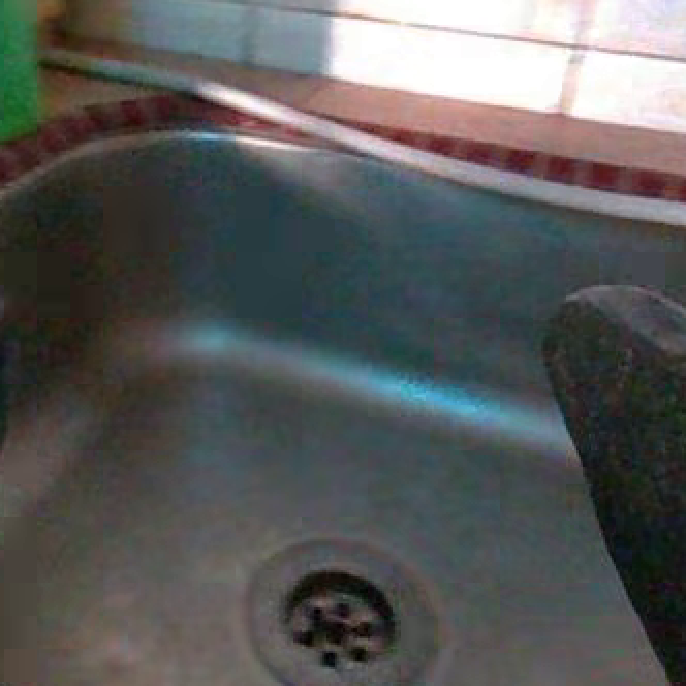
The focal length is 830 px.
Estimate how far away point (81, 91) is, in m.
0.468
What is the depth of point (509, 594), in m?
0.367
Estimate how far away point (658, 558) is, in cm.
7.8
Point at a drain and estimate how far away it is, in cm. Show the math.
Location: (344, 631)
Opposite edges: (251, 625), (434, 625)
Apparent span = 434 − 251 = 183 px
Physical span ≈ 7.9 cm
Depth = focal length × physical span ÷ apparent span = 830 × 7.9 ÷ 183 = 35.8 cm
